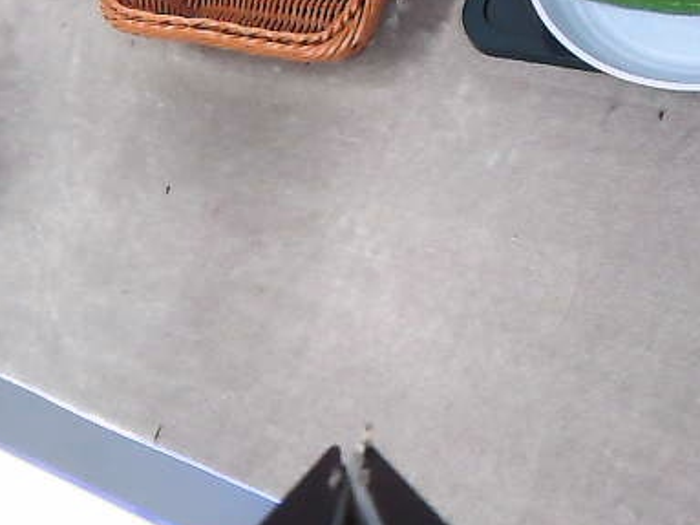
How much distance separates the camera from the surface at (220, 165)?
20.8 inches
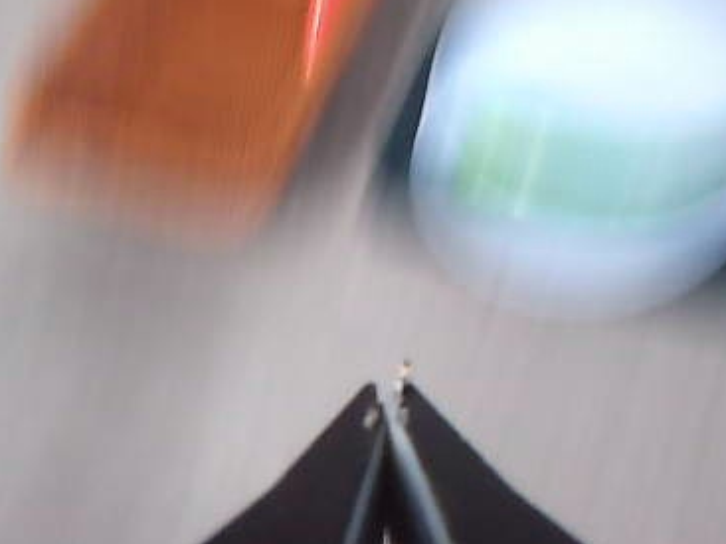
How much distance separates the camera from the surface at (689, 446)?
16.6 inches
